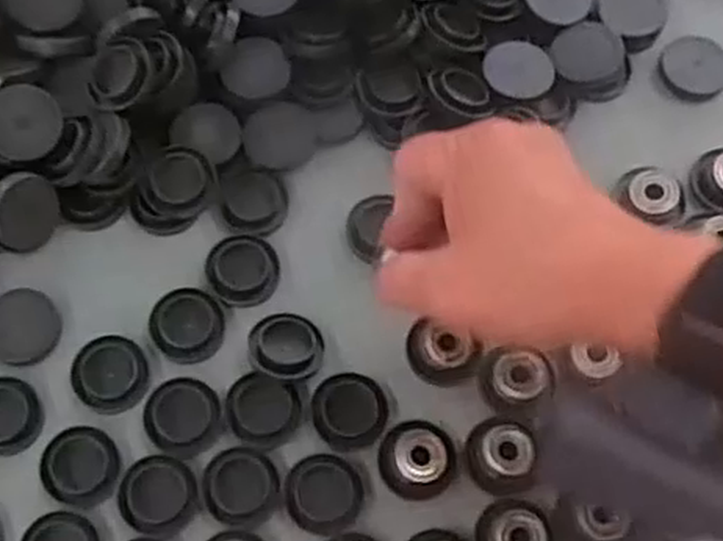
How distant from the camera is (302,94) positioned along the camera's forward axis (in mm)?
443

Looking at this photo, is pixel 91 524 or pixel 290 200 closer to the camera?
pixel 91 524

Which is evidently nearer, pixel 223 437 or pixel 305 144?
pixel 223 437

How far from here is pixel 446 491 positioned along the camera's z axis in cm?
38.7

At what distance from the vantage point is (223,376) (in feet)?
1.313

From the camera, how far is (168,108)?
16.96 inches

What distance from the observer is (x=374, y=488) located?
0.385m

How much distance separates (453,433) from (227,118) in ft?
0.587

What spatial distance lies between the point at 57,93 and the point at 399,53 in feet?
0.512

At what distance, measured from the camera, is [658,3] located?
1.567ft

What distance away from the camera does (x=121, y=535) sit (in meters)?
0.372

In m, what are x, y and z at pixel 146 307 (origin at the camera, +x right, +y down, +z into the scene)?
(-0.094, 0.016, 0.408)

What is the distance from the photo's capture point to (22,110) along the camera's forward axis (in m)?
0.410

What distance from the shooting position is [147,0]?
0.443m

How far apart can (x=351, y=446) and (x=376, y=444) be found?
1.1 centimetres

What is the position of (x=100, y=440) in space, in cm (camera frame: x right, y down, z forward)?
(-10.9, 7.1, 38.7)

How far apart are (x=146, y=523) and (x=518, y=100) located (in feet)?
0.814

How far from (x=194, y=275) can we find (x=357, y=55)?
0.129 meters

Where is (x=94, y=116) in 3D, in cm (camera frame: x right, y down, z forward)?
(-11.6, -6.7, 41.1)

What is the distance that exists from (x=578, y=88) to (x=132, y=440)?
0.261 metres
